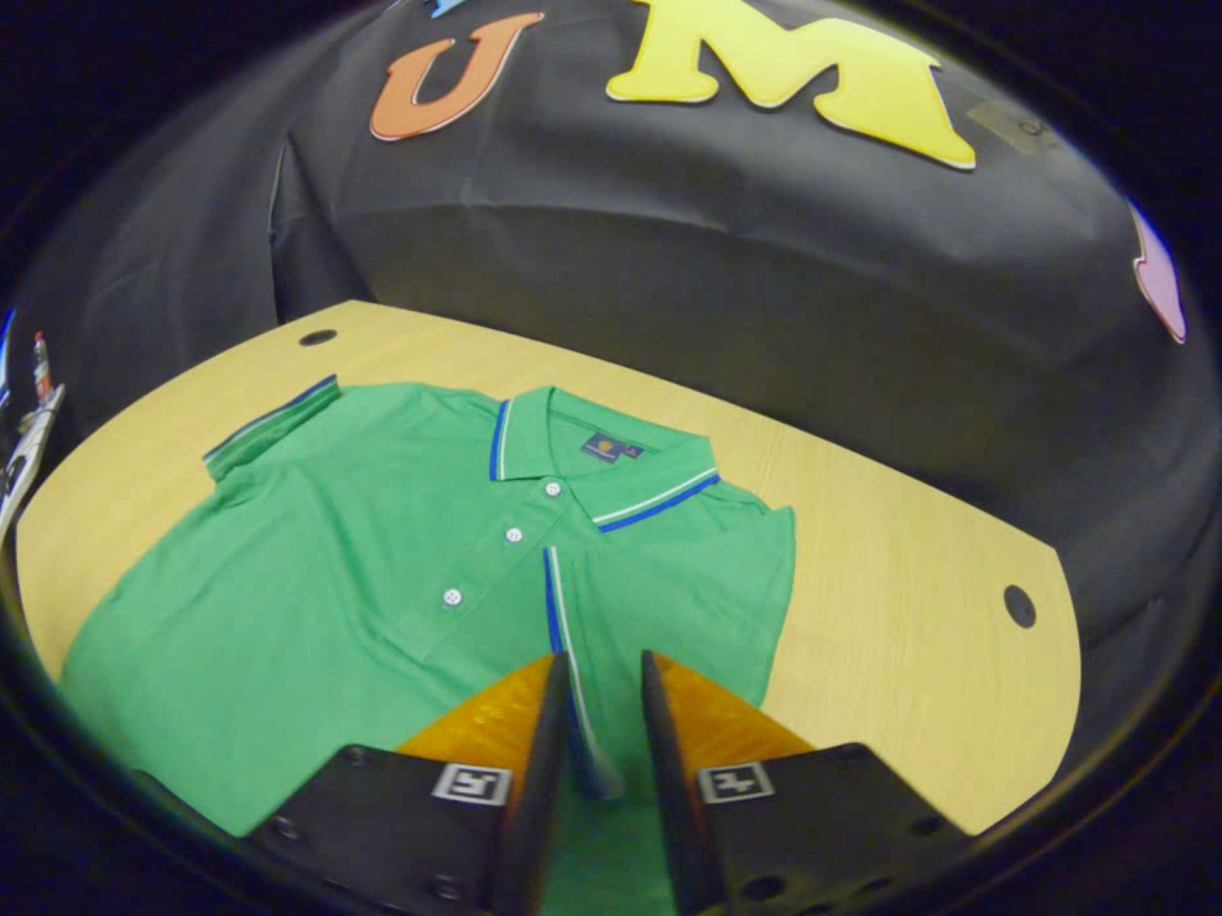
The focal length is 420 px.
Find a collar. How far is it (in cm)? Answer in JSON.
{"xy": [625, 492], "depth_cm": 27.2}
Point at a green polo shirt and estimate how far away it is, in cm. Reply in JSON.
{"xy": [439, 531], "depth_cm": 22.2}
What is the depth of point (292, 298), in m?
0.494
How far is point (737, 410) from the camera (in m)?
0.406
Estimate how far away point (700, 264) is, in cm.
33.3
